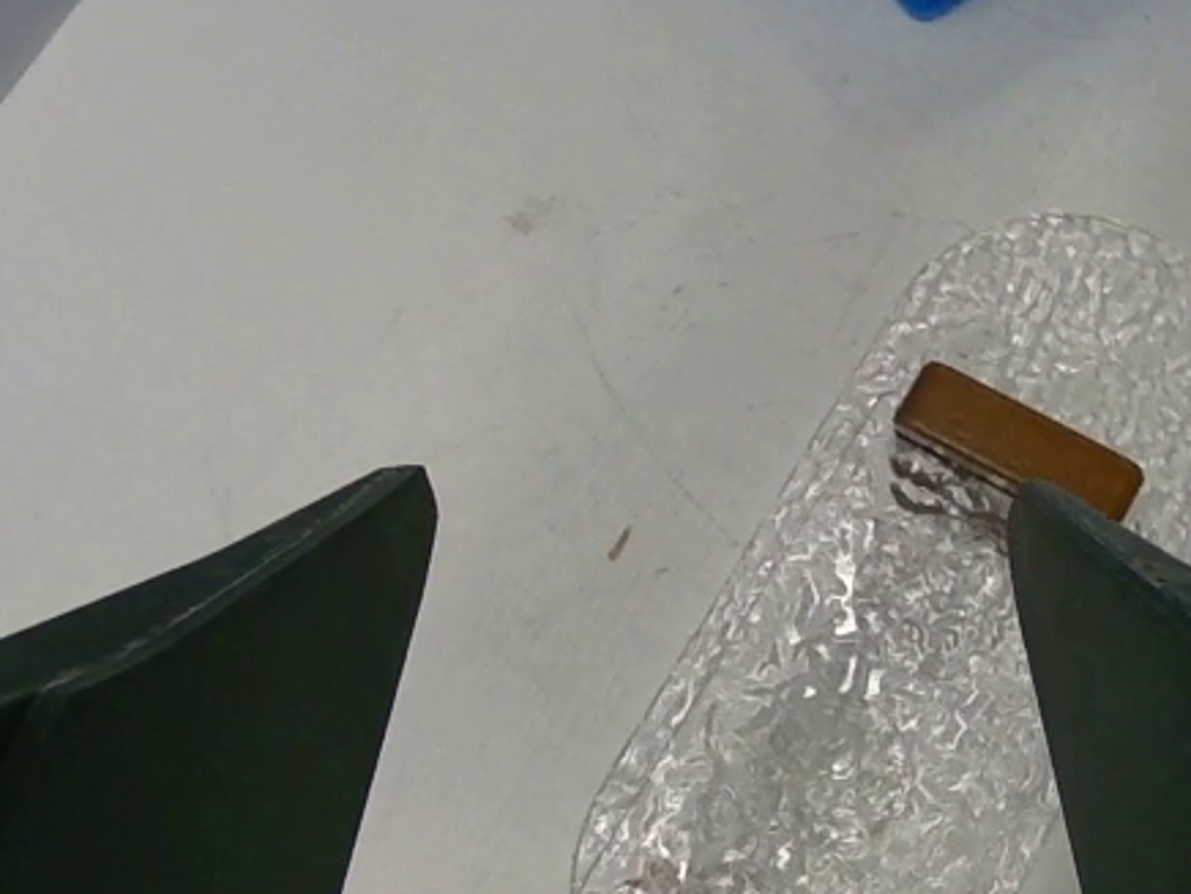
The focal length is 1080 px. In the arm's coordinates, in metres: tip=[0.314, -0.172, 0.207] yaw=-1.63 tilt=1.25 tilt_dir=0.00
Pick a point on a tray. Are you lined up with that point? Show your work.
Tray: pixel (976, 668)
Spot straight below the gripper: (851, 655)
Error right in the image ≈ 0.037 m
Error up in the image ≈ -0.005 m
Image right, in the arm's axes = (cos(yaw), sin(yaw)) = (cos(-1.63), sin(-1.63)) = (-0.059, -0.998)
Image up, in the arm's axes = (-sin(yaw), cos(yaw)) = (0.998, -0.059)
Move = error right × image right + error up × image up = 0.037 × (-0.059, -0.998) + (-0.005) × (0.998, -0.059) = (-0.007, -0.037) m
Goal = tip + move = (0.314, -0.172) + (-0.007, -0.037) = (0.307, -0.209) m
Distance to move = √((-0.007)² + (-0.037)²) = 0.038 m
Lined up (within 0.02 m)? 0.038 ≥ 0.02, so no
